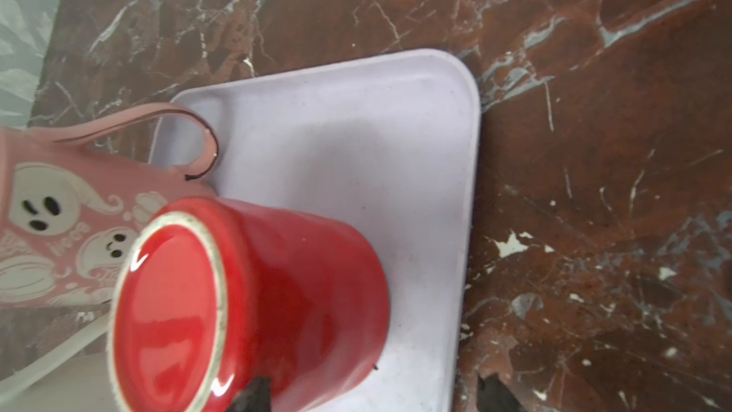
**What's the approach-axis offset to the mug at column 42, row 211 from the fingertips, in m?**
0.077 m from the fingertips.

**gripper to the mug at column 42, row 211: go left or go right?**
The mug at column 42, row 211? left.

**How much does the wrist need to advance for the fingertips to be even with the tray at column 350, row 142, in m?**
It's 0.127 m.

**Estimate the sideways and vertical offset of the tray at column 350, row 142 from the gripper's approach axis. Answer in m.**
Move the gripper 0.009 m left and 0.027 m up.

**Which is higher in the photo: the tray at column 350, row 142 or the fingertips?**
The tray at column 350, row 142 is higher in the photo.

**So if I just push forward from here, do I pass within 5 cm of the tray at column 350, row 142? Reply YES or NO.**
YES

